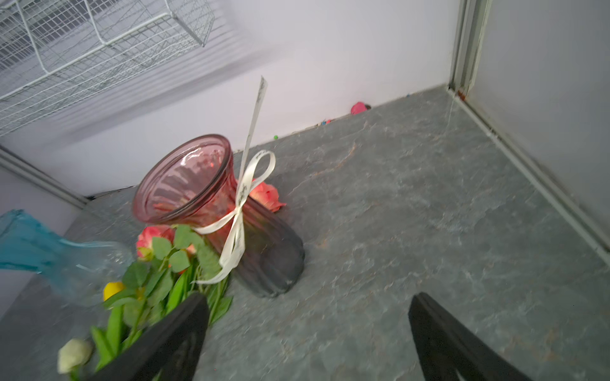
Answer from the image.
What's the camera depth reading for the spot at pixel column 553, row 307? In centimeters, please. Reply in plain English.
It's about 22.0 centimetres away.
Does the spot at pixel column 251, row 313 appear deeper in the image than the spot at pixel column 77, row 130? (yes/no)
no
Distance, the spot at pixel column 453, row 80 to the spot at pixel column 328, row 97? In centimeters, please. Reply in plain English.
Roughly 27.3 centimetres in a straight line.
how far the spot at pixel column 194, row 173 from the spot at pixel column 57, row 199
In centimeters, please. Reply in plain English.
It comes to 81.5 centimetres.
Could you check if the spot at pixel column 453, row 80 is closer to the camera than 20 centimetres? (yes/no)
no
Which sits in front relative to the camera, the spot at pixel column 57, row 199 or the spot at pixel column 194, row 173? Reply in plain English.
The spot at pixel column 194, row 173 is in front.
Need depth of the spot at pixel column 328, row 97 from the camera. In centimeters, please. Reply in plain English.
Estimated at 50.7 centimetres.
